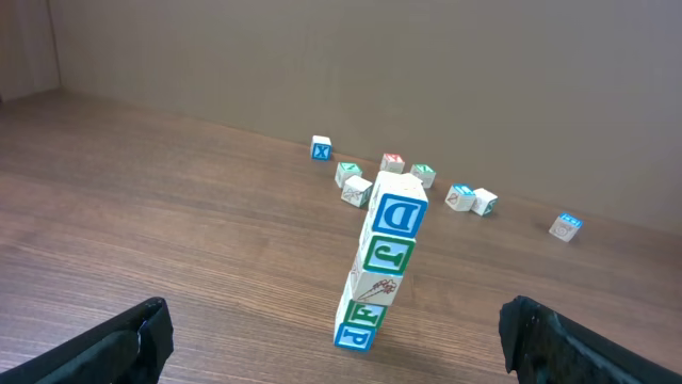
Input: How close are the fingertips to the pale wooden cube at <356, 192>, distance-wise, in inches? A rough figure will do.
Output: Roughly 15 inches.
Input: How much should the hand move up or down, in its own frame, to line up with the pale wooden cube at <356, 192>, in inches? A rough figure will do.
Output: Down: 5 inches.
